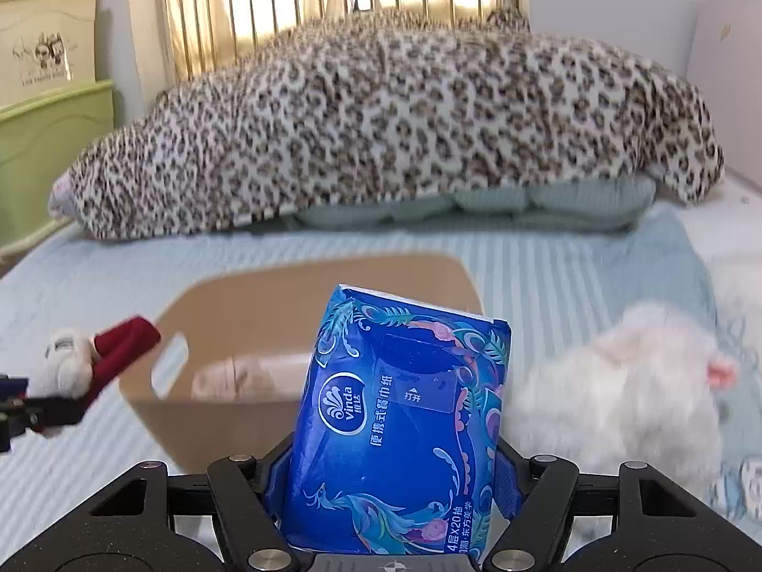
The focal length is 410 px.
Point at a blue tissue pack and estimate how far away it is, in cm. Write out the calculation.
Position in the image: (402, 427)
Edge pixels: (299, 411), (495, 456)
Span in the image = √((495 − 299)² + (456 − 411)²) = 201 px
True span ≈ 5.7 cm
Depth = focal length × true span ÷ span in the image = 410 × 5.7 ÷ 201 = 11.6 cm
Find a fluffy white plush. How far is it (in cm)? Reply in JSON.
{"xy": [618, 399], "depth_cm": 24.7}
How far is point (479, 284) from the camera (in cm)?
54.9
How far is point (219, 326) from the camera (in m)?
0.437
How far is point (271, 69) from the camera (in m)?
0.650
